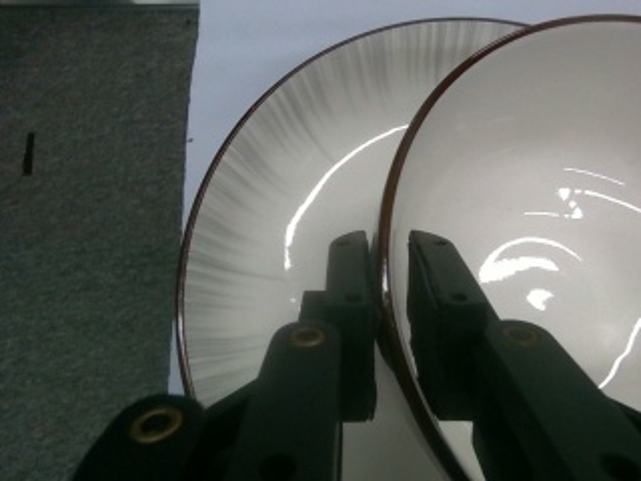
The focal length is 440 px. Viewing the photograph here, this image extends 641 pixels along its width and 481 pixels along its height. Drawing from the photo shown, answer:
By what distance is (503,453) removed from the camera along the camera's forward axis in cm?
5.9

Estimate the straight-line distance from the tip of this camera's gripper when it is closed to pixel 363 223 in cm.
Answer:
4.1

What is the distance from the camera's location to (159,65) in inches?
39.54

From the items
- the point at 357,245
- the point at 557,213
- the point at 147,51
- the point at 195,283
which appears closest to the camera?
the point at 357,245

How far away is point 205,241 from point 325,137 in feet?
0.18

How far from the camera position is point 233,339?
0.405 ft

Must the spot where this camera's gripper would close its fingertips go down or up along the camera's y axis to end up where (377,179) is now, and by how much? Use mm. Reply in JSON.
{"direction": "up", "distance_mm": 30}

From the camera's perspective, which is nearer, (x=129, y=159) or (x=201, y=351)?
(x=201, y=351)

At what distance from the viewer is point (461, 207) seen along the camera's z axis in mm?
132

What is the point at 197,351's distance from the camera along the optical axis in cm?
11.2

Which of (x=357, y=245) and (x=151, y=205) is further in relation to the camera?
(x=151, y=205)

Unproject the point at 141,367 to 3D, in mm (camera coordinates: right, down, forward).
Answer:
(-327, 233, 814)

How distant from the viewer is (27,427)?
2.596 ft

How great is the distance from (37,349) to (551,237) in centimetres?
93.4

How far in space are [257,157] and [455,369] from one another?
90mm

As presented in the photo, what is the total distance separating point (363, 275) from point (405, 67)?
9.7 centimetres

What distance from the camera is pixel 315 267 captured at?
14.2cm

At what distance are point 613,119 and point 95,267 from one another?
0.91 m

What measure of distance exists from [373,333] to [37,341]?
94.0 centimetres

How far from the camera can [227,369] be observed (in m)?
0.12

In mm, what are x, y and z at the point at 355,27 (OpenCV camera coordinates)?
(15, -91, 185)

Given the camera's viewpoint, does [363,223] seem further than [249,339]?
Yes

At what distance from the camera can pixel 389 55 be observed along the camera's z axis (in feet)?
0.48

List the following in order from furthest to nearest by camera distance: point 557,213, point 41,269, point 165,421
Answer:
point 41,269
point 557,213
point 165,421

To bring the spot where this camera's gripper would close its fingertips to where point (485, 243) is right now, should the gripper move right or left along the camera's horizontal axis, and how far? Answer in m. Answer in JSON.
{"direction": "right", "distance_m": 0.036}

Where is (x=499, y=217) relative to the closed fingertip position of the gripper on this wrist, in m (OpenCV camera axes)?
(0.041, -0.015, 0.024)

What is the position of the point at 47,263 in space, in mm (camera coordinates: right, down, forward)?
(-530, 45, 873)
